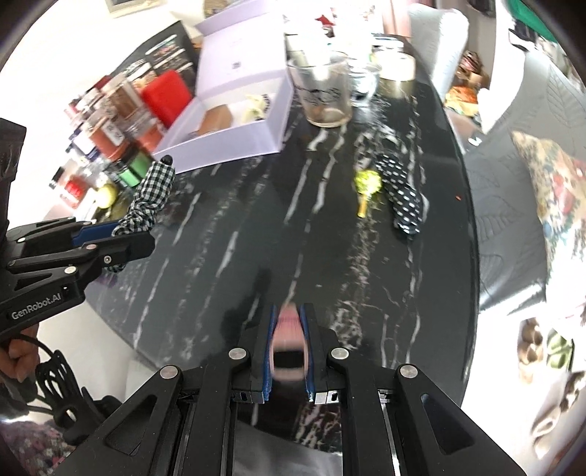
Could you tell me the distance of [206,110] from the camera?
0.448 metres

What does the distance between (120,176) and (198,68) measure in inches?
13.06

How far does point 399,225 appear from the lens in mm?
207

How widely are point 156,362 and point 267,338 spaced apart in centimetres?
21.7

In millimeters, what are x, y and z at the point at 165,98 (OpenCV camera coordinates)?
(-268, -332, 357)

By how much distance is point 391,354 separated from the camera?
163mm

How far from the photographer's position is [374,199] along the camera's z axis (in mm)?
232

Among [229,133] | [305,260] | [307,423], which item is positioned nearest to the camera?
[307,423]

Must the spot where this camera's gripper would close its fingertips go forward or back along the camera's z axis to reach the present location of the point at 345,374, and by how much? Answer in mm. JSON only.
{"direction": "back", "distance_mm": 59}

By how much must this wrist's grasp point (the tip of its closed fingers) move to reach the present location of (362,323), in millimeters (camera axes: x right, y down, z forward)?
(63, 27, 53)

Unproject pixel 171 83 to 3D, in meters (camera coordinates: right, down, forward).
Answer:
(-0.255, -0.364, 0.342)

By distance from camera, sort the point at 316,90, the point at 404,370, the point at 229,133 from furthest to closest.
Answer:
the point at 229,133 > the point at 316,90 > the point at 404,370

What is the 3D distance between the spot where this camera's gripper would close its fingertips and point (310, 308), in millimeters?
18

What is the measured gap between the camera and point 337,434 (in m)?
0.142

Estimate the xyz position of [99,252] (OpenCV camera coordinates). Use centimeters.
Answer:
(-11.4, 0.1, 10.1)

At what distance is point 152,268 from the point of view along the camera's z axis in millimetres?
279

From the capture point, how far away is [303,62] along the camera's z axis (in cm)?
24.9

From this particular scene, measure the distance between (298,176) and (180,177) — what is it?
0.223 metres

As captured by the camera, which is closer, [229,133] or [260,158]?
[229,133]

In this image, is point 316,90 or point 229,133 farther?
point 229,133

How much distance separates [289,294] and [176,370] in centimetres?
15.1

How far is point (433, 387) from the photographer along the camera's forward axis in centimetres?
5.5

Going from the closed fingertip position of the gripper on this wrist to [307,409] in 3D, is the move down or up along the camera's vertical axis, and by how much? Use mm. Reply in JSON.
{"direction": "down", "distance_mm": 102}

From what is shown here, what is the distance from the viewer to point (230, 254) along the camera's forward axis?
25.1 cm

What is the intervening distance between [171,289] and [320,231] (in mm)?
193

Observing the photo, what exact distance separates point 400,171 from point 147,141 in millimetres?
478

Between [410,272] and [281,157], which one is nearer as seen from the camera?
[410,272]
